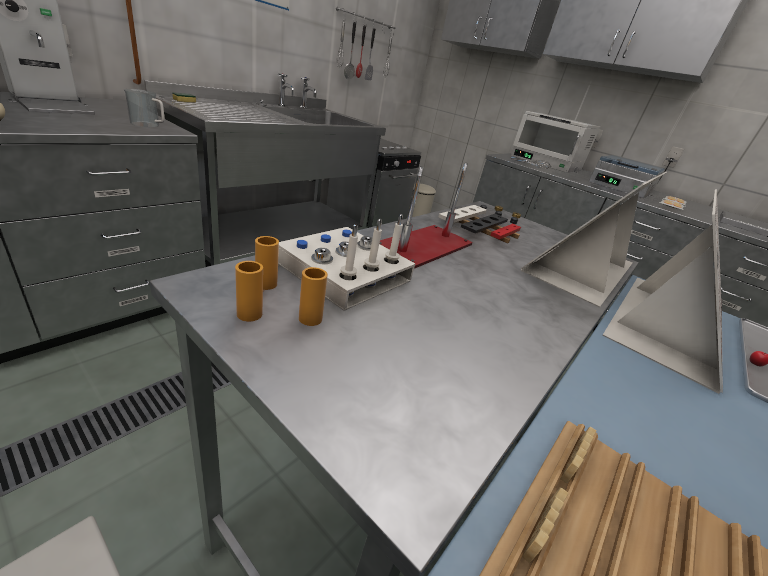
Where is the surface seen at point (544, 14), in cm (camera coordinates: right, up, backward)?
(108.4, 184.8, -247.0)

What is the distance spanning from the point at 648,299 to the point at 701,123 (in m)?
2.353

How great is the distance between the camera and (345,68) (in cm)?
262.4

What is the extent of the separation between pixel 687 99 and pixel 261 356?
2988 mm

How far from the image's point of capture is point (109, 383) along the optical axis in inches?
55.85

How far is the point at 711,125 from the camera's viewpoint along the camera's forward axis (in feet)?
7.321

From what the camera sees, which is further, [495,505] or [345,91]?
[345,91]

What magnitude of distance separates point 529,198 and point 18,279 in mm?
2567

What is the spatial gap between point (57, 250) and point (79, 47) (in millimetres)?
1001

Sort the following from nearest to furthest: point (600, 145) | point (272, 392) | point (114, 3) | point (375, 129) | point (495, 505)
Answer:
point (495, 505) → point (272, 392) → point (114, 3) → point (375, 129) → point (600, 145)

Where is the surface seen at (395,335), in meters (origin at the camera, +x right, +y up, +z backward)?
(0.019, -0.077, -0.593)

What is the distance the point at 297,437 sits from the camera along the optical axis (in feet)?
1.326

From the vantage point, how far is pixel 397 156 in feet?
8.934

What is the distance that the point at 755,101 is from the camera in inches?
82.22

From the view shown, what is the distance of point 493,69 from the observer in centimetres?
295.5

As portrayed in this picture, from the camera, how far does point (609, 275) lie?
982 mm

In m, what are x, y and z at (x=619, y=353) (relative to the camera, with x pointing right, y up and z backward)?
(0.431, -0.120, -0.668)

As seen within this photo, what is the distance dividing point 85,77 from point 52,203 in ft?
2.783

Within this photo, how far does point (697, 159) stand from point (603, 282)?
2.208 metres

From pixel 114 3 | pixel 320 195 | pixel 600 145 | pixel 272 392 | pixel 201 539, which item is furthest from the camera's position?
pixel 320 195

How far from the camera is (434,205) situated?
367.7 centimetres

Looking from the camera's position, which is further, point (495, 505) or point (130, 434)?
point (130, 434)
